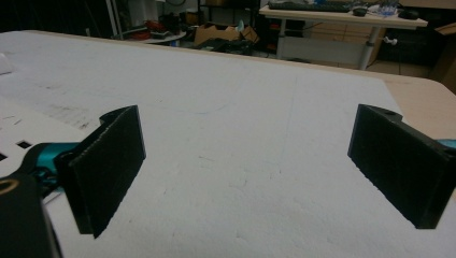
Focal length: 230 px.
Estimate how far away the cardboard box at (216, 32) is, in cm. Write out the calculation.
Real size ≈ 67.0 cm
Edge pixels: (195, 34), (254, 31)
Apparent size = √((254 − 195)² + (34 − 31)²) = 59 px
Distance from the camera = focal length × real size / apparent size = 230 × 67.0 / 59 = 261.2 cm
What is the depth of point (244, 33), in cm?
248.5
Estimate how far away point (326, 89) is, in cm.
31.4
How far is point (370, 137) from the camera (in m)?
0.09
